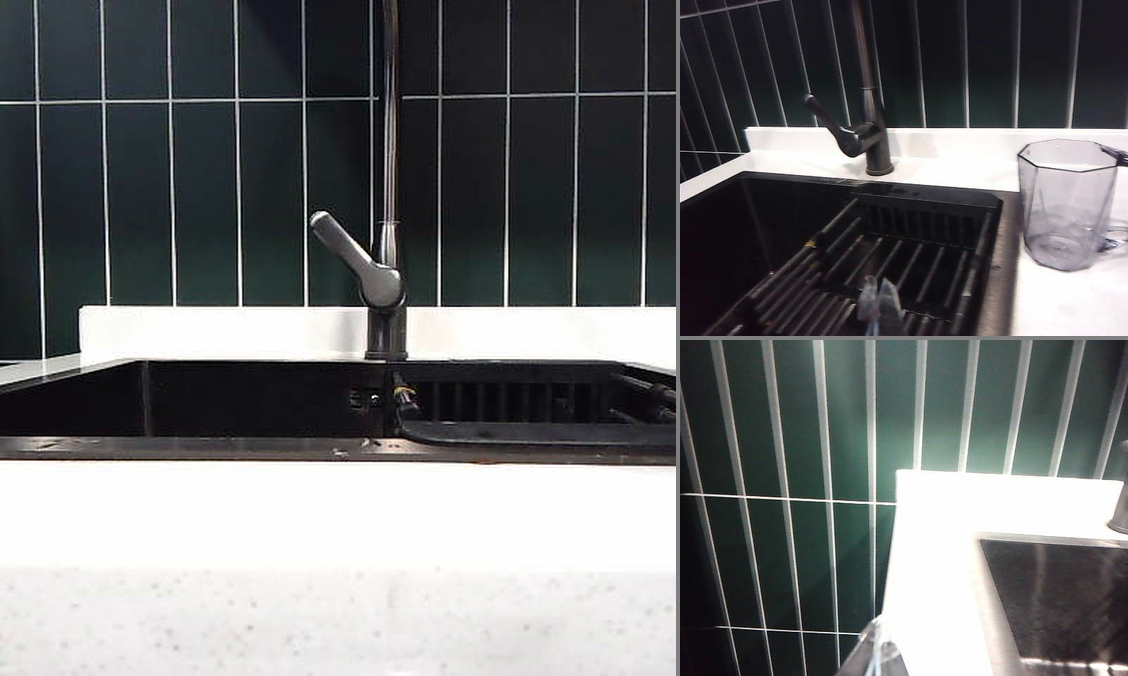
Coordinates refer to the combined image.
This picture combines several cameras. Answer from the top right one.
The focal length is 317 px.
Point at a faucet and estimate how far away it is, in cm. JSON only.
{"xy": [868, 132], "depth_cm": 48.2}
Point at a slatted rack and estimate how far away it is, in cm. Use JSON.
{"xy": [918, 252], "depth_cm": 43.7}
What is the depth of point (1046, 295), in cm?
26.2
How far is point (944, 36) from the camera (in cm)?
50.0
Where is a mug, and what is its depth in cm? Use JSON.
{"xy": [1068, 203], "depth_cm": 25.1}
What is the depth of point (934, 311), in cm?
33.6
